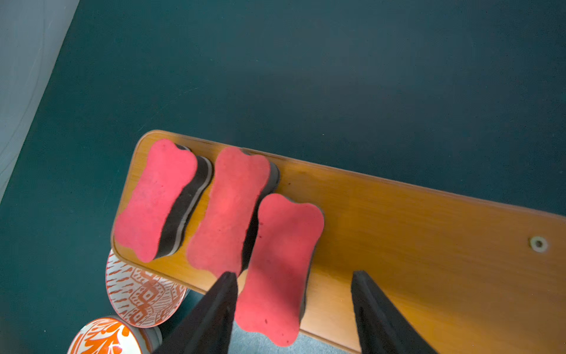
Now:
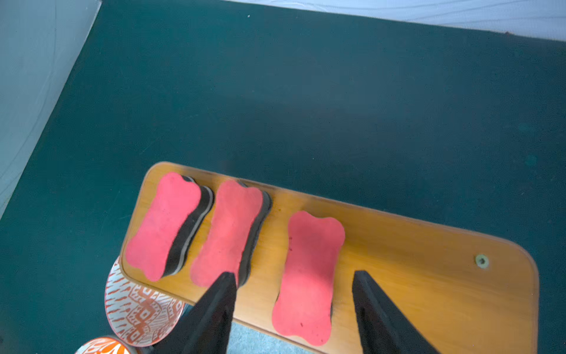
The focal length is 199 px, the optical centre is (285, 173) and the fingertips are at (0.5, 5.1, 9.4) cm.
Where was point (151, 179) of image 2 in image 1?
[143, 149]
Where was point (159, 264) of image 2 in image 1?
[152, 243]
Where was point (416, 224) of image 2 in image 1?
[452, 199]
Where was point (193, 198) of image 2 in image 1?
[189, 169]
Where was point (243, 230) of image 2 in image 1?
[247, 206]
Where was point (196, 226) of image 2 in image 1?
[193, 202]
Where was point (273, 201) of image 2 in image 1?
[282, 174]
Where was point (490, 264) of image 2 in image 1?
[549, 247]
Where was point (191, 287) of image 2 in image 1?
[189, 269]
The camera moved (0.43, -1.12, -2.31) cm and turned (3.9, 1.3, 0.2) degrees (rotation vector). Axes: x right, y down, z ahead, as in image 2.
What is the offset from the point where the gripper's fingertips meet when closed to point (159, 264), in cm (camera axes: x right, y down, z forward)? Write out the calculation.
Match in image 1: (152, 243)
Lens distortion: small
Without the rotation = (152, 243) rotated by (-3.9, -1.3, -0.2) degrees = (142, 260)
Parallax in x = 142 − 159 = -17 px
Pixels from centre = 142 − 285 = -143 px
Depth = (focal length × move right − pixels from centre × move ahead) / parallax = (199 × 0.43 − (-143) × (-2.31)) / (-17) = (85.57 − 330.33) / (-17) = -244.76 / (-17) = 14.4 cm
Right of the camera ≈ -9.2 cm
Down from the camera ≈ 6.1 cm
From the fingertips = (right, down, depth) − fingertips = (-9.2, 6.1, 14.4) − (0.5, 5.1, 9.4) = (-9.7, 1.0, 5.0) cm
Would closing now pinch that exact spot? no
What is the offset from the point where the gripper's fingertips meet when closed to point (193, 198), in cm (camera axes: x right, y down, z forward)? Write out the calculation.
Match in image 1: (189, 169)
Lens distortion: small, but non-square pixels can throw off triangulation
Depth by eye ≈ 15.0 cm
Right of the camera = (x − centre x) × depth / focal length = (193 − 285) × 15.0 / 199 = -6.9 cm
Down from the camera = (y − centre y) × depth / focal length = (198 − 173) × 15.0 / 199 = 1.9 cm
From the fingertips = (right, down, depth) − fingertips = (-6.9, 1.9, 15.0) − (0.5, 5.1, 9.4) = (-7.4, -3.2, 5.6) cm
Would closing now pinch that exact spot? no
